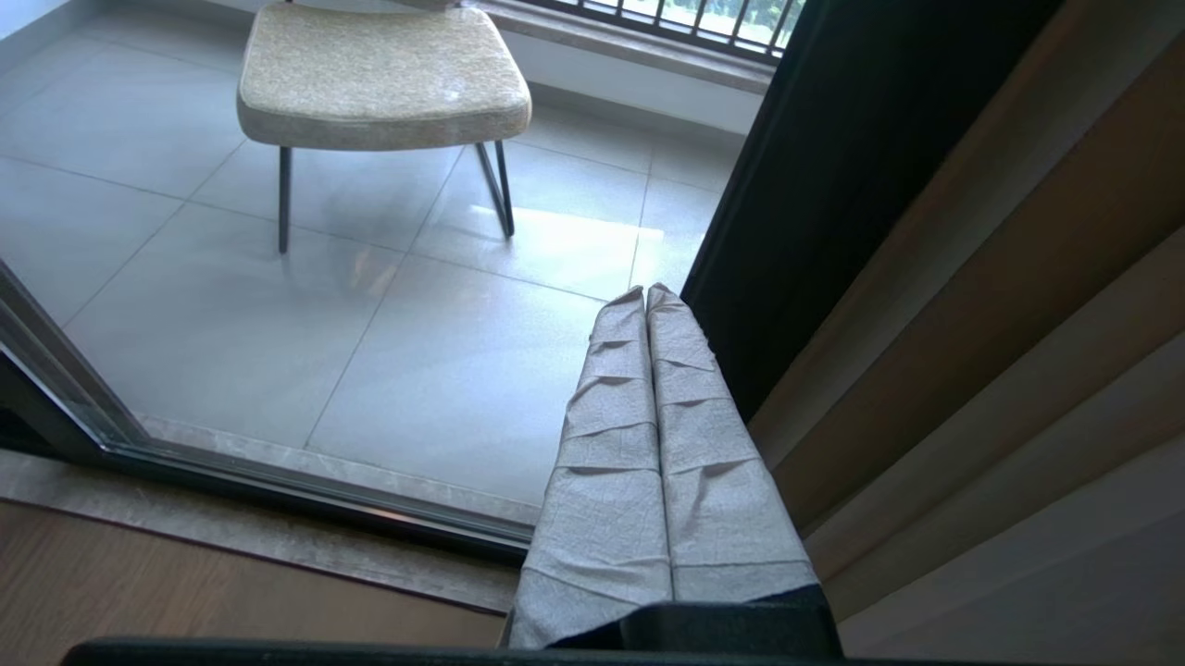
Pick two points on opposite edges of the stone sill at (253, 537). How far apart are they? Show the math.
Actual size ≈ 8.3 cm
Edge pixels: (249, 554), (260, 509)
Apparent size = √((260 - 249)² + (554 - 509)²) = 46 px
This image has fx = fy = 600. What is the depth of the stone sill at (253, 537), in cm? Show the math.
Depth = focal length × actual size / apparent size = 600 × 8.3 / 46 = 108.3 cm
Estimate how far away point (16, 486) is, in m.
1.059
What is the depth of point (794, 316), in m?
0.550
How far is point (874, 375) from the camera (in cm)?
47.0
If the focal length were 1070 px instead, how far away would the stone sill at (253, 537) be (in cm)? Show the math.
Depth = focal length × actual size / apparent size = 1070 × 8.3 / 46 = 193.1 cm
